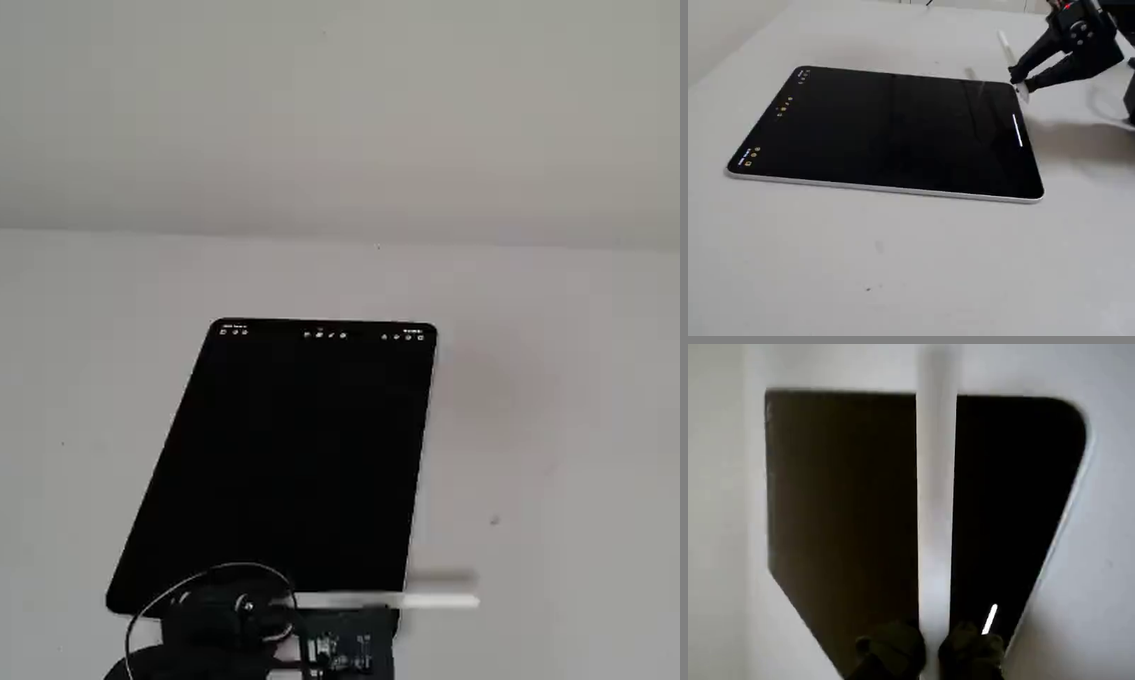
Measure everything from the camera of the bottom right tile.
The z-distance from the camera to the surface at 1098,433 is 6.0 centimeters.
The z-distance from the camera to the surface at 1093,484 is 6.3 centimeters.
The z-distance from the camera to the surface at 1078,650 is 7.0 centimeters.
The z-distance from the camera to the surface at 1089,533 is 6.5 centimeters.
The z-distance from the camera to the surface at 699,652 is 45.6 centimeters.
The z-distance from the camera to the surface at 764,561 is 34.3 centimeters.
